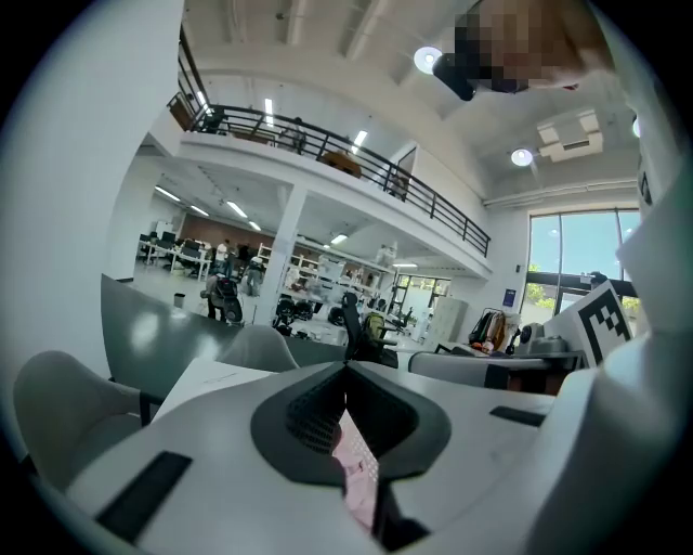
1. Which is at a greater distance from the camera, the point at (288, 209) or the point at (339, 227)?
The point at (339, 227).
2. Which is the closer of the two, the point at (280, 246) or the point at (350, 127)?
The point at (280, 246).
3. does the camera sit more than 2 meters from the point at (482, 292)
Yes.
4. Let me know the depth of the point at (286, 142). In m, please.
2.42 meters.
